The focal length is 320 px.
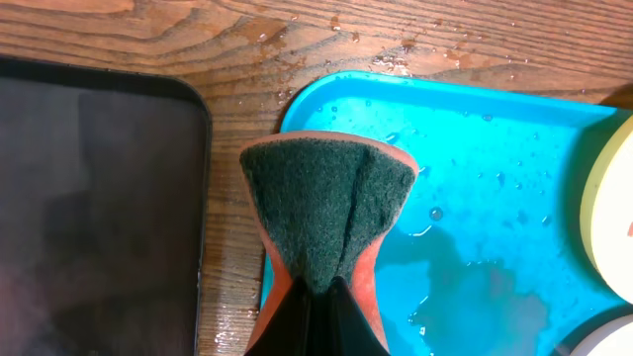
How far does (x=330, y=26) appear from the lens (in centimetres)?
21.4

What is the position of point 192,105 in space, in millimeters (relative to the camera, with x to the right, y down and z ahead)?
(-81, -48, 207)

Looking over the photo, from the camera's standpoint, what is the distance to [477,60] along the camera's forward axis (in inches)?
8.98

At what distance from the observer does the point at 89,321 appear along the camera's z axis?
8.72 inches

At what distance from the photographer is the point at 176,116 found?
0.207m

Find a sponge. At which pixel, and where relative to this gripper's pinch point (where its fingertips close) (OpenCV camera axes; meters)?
(326, 198), offset (0.003, -0.029, -0.009)

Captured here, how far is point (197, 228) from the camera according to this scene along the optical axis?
0.220 metres

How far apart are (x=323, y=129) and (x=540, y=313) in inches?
9.26

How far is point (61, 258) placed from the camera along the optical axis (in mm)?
213

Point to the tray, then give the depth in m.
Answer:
(495, 158), 0.237 m

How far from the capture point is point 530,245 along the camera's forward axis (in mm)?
252

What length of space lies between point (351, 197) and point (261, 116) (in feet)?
0.481

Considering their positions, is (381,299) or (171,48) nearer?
(171,48)

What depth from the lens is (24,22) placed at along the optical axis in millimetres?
194

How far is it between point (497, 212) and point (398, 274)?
8.9cm

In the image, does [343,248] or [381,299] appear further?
[381,299]

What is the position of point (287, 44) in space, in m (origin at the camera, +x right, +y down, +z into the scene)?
(-0.020, -0.089, 0.212)

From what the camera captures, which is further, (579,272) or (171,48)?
(579,272)
